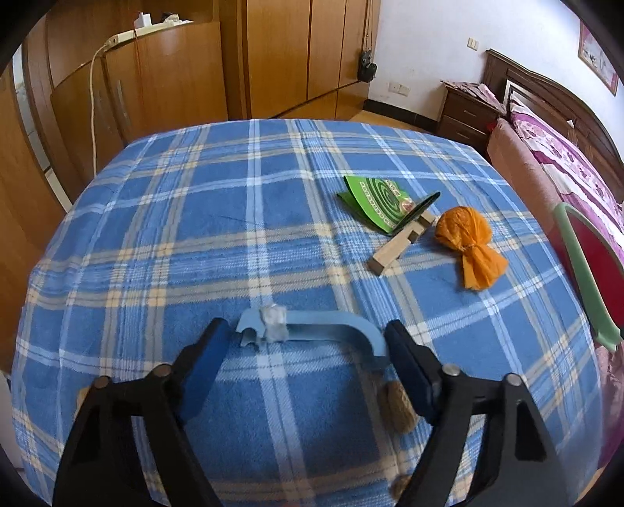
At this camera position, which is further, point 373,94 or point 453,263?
point 373,94

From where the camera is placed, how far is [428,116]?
1.620m

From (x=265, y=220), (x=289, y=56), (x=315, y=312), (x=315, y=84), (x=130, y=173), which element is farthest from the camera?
(x=315, y=84)

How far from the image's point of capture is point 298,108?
35.73 inches

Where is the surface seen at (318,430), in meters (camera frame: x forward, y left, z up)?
(0.091, -0.005, -0.080)

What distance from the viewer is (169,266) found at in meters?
0.140

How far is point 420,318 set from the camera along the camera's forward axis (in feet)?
0.421

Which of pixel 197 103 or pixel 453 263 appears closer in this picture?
pixel 453 263

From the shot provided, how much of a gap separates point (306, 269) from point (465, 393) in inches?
4.30

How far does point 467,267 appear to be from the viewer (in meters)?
0.142

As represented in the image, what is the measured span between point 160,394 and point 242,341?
0.056 meters

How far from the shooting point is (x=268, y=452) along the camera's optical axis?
0.082 metres

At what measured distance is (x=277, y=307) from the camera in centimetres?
11.3

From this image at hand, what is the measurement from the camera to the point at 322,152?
23.3 centimetres

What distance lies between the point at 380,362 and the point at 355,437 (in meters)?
0.040

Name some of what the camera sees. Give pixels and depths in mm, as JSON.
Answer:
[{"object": "white crumpled wad", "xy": [274, 322], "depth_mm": 108}, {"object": "green card packet", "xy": [384, 203], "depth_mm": 177}, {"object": "wooden block", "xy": [402, 246], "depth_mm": 149}, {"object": "blue plaid table", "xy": [195, 234], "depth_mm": 157}, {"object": "orange tied bag", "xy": [468, 244], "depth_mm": 148}]

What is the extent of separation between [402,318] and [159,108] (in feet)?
2.332

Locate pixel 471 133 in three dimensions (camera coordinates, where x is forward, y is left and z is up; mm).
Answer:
(1264, -1178, 901)
